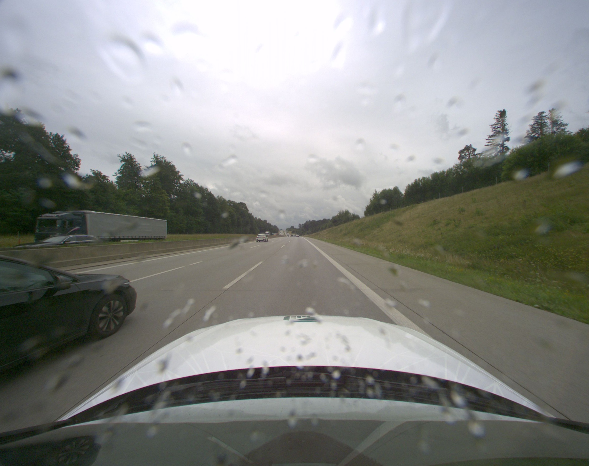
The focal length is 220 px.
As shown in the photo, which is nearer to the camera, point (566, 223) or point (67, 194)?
point (566, 223)

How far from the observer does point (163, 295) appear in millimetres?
5606

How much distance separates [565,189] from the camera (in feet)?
47.6

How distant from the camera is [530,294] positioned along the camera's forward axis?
4823mm

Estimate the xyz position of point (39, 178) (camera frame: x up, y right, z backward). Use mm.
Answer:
(8866, -43979, -37392)

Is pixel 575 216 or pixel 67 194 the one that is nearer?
pixel 575 216

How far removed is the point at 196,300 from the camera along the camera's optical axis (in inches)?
201

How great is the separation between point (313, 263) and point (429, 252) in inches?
372

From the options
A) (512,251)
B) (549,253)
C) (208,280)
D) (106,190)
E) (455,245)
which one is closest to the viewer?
(208,280)

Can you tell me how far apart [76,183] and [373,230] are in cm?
5579

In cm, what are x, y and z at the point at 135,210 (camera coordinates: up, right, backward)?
(628, -4892, -6594)

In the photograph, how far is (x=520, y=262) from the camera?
869 centimetres

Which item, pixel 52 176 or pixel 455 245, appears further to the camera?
pixel 52 176

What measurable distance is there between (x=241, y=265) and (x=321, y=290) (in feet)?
18.7

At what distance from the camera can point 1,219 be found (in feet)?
110

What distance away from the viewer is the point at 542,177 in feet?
63.2

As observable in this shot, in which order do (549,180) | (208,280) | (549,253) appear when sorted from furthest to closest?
(549,180) → (549,253) → (208,280)

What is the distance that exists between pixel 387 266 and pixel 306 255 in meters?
6.34

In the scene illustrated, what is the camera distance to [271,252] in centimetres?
1796

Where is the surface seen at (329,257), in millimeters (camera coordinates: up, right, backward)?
(-1591, 1916, -13697)

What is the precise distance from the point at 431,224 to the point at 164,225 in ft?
126

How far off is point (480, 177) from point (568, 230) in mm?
41837

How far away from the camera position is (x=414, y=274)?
7.99 metres
